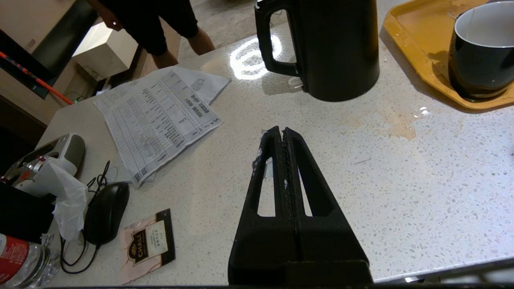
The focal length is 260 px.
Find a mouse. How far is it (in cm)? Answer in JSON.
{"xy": [107, 205], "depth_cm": 46.1}
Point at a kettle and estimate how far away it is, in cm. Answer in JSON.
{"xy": [332, 24], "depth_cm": 35.9}
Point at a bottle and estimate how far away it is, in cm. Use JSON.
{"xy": [29, 261], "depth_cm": 42.1}
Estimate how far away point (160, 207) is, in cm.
45.1
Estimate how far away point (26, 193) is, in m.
0.492
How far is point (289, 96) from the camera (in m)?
0.501
